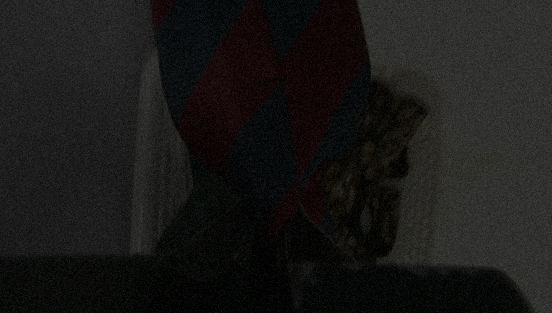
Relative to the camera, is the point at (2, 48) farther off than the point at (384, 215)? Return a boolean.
false
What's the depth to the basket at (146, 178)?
0.337 m
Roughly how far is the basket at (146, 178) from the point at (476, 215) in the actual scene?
0.333 m
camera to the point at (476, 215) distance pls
0.396 m
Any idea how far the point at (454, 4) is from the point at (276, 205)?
0.378 m
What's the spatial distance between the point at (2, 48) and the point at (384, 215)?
0.330 m
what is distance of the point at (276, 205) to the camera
0.103 m
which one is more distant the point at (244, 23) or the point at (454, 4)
the point at (454, 4)
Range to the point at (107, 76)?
0.366 m
